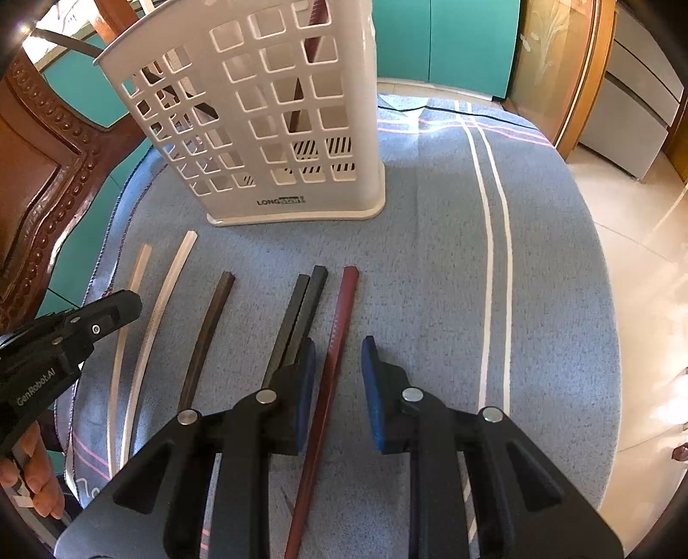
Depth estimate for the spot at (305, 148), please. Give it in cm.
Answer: About 13.1 cm
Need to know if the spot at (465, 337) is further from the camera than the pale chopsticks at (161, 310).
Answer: No
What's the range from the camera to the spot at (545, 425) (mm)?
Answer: About 89 mm
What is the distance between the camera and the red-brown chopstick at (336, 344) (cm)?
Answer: About 13.5 cm
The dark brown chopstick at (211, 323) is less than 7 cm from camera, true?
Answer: No
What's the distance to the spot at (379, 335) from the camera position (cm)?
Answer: About 13.5 cm
